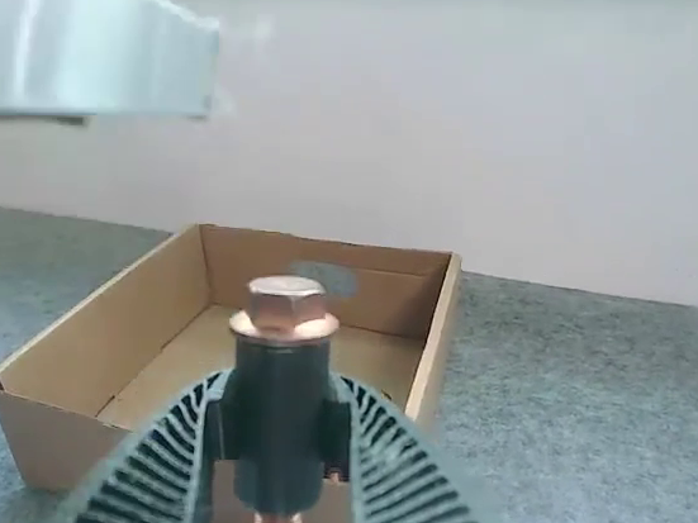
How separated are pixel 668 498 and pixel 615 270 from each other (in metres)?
0.188

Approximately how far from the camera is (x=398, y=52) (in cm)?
40.6

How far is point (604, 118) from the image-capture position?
37.8 cm

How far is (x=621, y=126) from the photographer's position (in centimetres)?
37.7

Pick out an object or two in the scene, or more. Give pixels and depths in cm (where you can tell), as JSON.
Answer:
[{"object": "box", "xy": [101, 341]}, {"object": "black sleeve", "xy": [275, 417], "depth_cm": 10.5}, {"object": "bolt", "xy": [286, 308]}]

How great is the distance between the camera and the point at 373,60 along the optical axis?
414mm

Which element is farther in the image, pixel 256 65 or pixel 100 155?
pixel 100 155

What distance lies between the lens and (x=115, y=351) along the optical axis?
0.338m

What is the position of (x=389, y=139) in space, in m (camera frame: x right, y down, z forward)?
(0.031, -0.092, 0.437)

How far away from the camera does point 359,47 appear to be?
41.4cm

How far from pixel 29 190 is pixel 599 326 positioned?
1.786ft

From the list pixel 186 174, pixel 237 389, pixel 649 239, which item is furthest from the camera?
pixel 186 174

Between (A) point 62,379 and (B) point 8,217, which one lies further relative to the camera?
(B) point 8,217

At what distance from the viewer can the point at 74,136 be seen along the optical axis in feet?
1.761

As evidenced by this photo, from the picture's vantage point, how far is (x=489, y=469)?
289 millimetres

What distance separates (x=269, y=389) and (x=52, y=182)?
55.4 centimetres

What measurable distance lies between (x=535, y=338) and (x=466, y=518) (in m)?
0.326

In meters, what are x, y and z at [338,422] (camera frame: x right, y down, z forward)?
(-0.002, 0.031, 0.109)
